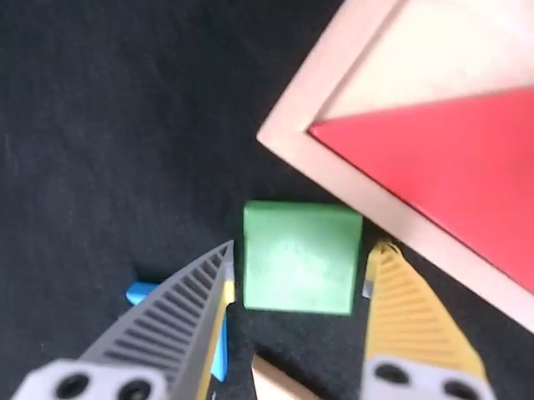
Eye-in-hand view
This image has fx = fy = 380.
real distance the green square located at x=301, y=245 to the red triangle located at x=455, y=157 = 1.9 in
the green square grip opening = 1.3 in
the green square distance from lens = 4.4 in
